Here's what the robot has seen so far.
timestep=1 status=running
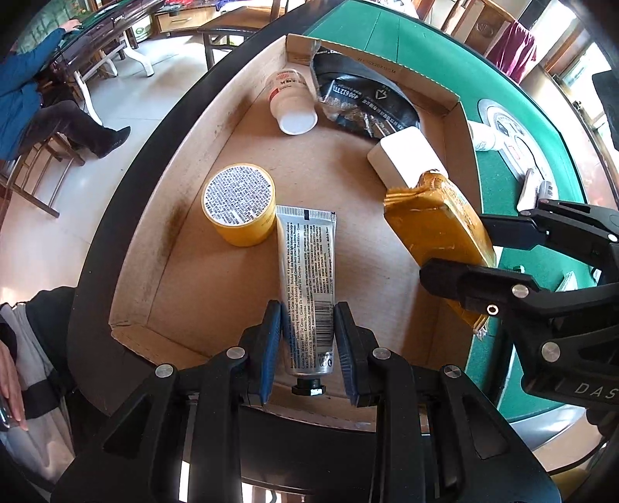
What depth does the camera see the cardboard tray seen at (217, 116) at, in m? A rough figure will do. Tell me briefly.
About 0.14 meters.
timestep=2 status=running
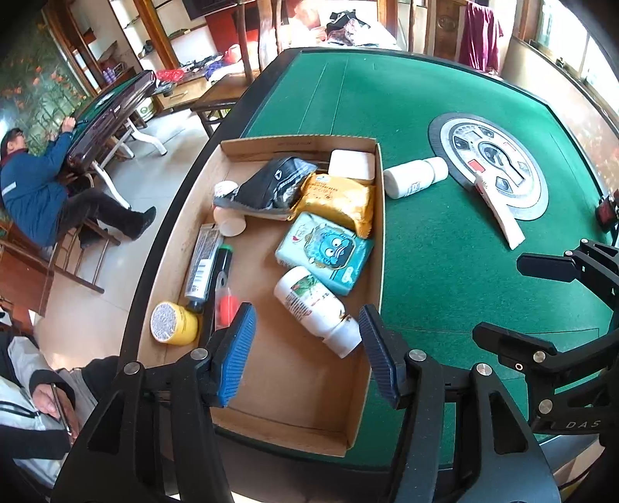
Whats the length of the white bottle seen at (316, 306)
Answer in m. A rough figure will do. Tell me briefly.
close to 0.08 meters
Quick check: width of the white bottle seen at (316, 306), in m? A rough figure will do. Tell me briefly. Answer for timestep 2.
It measures about 0.03 meters.
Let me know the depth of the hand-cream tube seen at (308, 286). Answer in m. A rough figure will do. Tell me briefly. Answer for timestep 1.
I'd say 0.12 meters.
